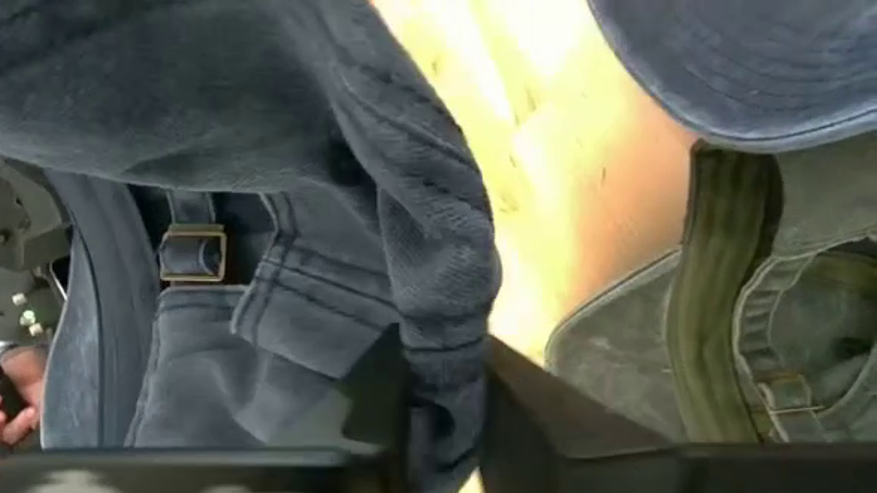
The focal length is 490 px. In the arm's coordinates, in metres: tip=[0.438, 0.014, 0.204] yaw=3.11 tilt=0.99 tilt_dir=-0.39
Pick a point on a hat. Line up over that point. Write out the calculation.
Hat: at (755, 67)
Going straight down, the gripper lands at: (747, 301)
Error right in the picture: about 0.016 m
Error up in the picture: about 0.084 m
Picture right, in the arm's axes = (cos(yaw), sin(yaw)) = (cos(3.11), sin(3.11)) = (-1.000, 0.032)
Picture up, in the arm's axes = (-sin(yaw), cos(yaw)) = (-0.032, -1.000)
Move = error right * picture right + error up * picture up = 0.016 * (-1.000, 0.032) + 0.084 * (-0.032, -1.000) = (-0.019, -0.083) m
Target = tip + move = (0.438, 0.014) + (-0.019, -0.083) = (0.419, -0.069) m
Distance to move = sqrt((-0.019)^2 + (-0.083)^2) = 0.085 m
Lined up already (within 0.02 m)? 0.085 >= 0.02, so no
